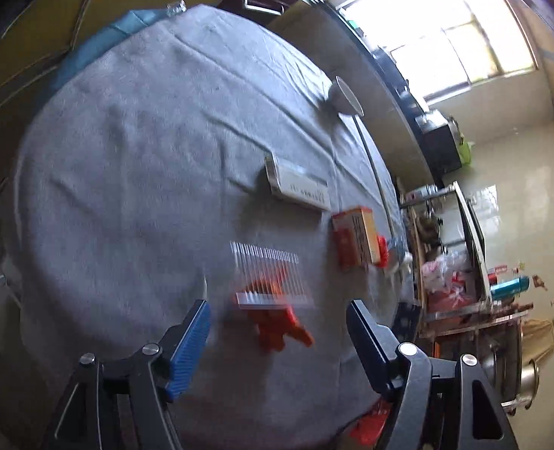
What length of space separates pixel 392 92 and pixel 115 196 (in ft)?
5.480

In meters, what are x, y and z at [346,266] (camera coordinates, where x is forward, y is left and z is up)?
(0.331, -0.104, -0.060)

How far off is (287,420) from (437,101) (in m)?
2.382

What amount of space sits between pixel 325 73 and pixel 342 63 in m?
0.137

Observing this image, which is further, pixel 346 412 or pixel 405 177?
pixel 405 177

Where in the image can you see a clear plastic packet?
[268, 274]

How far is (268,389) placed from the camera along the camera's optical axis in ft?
0.571

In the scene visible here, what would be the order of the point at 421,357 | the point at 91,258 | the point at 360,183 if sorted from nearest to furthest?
1. the point at 421,357
2. the point at 91,258
3. the point at 360,183

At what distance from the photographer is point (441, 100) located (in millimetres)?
1473

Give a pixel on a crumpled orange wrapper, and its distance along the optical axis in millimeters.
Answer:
(277, 325), 172 millimeters

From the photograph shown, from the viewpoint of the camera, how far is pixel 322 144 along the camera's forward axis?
0.401m

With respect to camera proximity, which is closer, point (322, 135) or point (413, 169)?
point (322, 135)

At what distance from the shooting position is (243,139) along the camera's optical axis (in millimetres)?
251

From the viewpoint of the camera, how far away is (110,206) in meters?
0.132

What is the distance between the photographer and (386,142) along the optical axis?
1.469 m

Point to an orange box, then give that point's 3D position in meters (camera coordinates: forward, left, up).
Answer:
[354,234], at (0.298, -0.105, -0.012)

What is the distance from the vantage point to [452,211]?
1.387m

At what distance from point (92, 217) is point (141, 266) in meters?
0.050

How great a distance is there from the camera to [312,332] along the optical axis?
0.238 m

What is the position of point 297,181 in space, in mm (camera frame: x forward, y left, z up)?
(272, -24, 52)

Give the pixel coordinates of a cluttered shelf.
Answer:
[462, 270]
